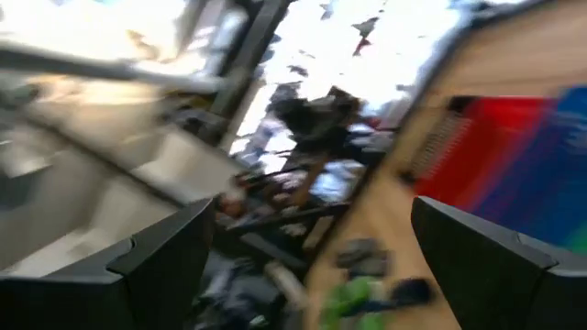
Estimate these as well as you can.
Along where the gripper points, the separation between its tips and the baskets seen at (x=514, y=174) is 16.1 cm.
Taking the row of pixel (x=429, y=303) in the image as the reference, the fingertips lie above it.
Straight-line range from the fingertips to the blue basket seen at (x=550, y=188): 27.8 cm.
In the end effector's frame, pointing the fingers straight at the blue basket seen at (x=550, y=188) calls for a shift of 22.6 cm right and 5.9 cm down.
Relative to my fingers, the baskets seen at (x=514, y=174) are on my right.
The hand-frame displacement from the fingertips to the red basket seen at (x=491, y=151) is 23.9 cm right, 5.9 cm down and 25.9 cm forward.
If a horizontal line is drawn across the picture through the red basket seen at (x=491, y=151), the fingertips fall below it.
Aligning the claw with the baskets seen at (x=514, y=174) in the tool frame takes 19.6 cm right and 5.0 cm down.
